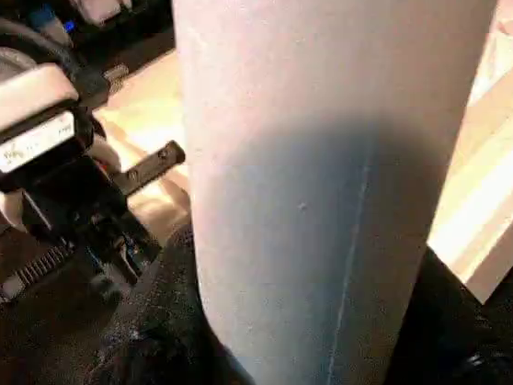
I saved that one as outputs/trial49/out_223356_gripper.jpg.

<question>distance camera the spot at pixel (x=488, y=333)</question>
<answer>64 millimeters.</answer>
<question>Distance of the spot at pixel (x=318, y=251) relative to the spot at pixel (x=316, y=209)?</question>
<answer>7 millimeters.</answer>
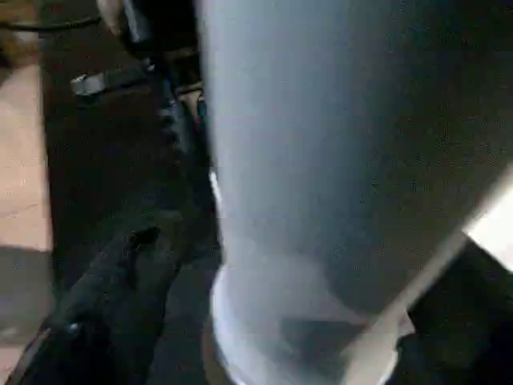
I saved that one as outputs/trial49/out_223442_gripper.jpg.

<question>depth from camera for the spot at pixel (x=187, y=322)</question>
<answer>217 millimeters.</answer>
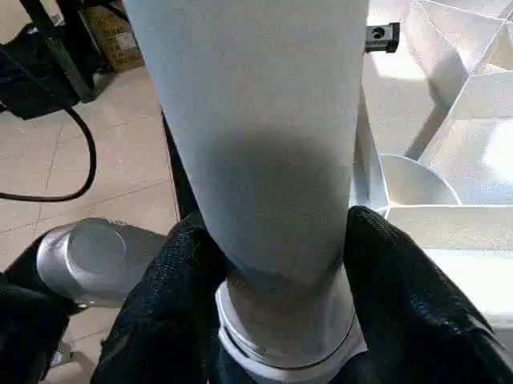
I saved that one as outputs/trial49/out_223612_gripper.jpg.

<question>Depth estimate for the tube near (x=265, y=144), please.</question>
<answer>59 millimeters.</answer>
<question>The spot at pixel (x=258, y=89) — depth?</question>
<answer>53 millimeters.</answer>
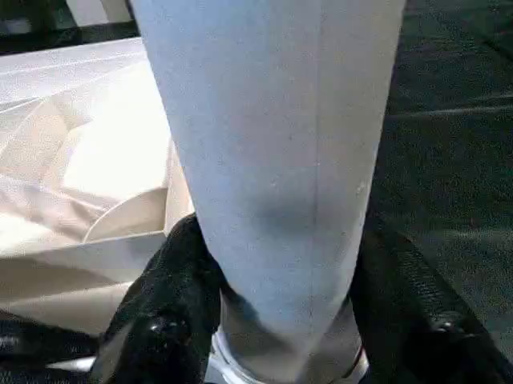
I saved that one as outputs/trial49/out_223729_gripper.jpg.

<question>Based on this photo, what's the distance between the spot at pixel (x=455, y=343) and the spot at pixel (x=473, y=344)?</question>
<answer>3 millimeters.</answer>
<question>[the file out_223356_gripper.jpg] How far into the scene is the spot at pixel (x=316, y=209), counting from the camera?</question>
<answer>50 millimeters.</answer>
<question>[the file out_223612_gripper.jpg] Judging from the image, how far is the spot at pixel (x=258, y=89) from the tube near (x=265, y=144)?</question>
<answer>11 millimeters.</answer>
